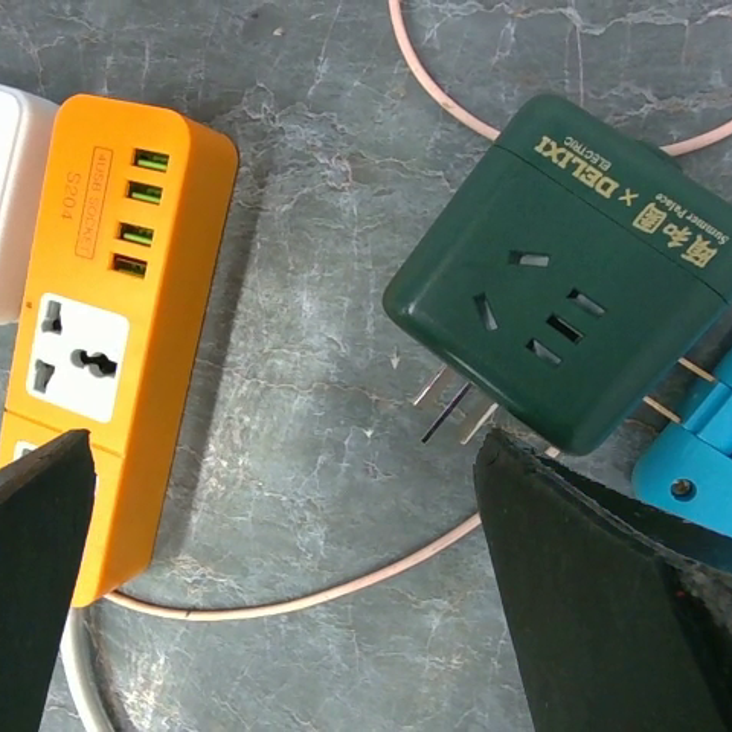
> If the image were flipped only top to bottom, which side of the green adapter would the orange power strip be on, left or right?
Left
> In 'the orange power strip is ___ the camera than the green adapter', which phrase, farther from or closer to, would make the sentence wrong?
Closer to
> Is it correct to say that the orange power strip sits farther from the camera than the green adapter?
Yes
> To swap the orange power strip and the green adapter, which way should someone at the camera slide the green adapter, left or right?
Left
